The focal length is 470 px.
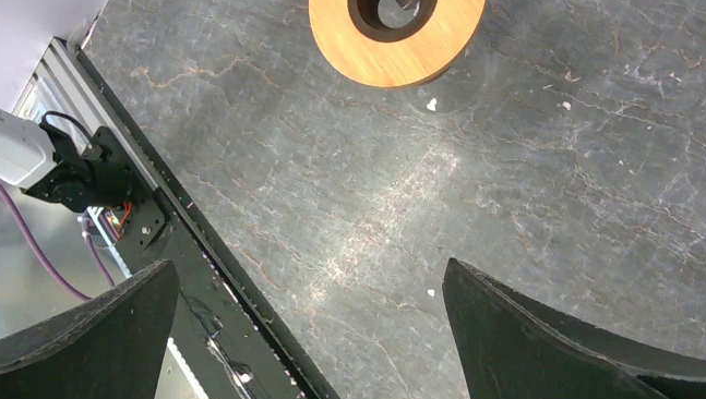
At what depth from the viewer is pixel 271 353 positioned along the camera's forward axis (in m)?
0.524

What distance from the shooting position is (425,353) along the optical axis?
17.84 inches

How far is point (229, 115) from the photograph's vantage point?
575 millimetres

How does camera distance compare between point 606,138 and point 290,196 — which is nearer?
point 606,138

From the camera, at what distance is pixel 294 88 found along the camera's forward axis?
537 millimetres

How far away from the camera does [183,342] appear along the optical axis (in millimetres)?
575

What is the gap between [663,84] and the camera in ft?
1.285

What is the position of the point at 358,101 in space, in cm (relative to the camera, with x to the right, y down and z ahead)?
(0.5, -10.3, 50.2)

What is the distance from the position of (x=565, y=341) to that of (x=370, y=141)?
1.367ft

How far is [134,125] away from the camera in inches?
25.57

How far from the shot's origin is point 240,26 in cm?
57.8

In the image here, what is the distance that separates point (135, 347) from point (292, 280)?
413 mm

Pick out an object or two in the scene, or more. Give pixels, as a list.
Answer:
- dripper (401, 19)

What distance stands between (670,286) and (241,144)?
17.46 inches

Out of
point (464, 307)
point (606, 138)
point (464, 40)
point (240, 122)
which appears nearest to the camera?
point (464, 307)

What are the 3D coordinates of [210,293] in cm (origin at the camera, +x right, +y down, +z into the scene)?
(-17.7, 11.7, 56.6)

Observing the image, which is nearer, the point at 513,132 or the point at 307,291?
the point at 513,132

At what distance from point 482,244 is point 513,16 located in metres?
0.209
